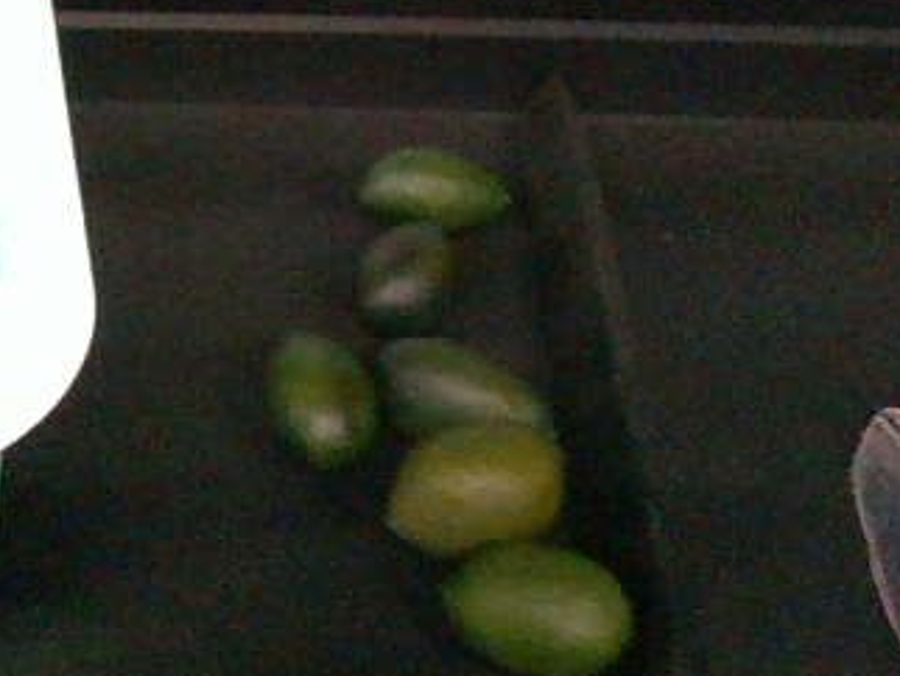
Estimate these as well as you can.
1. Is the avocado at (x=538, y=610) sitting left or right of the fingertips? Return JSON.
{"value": "right"}
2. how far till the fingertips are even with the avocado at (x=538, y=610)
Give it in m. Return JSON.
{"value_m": 0.242}
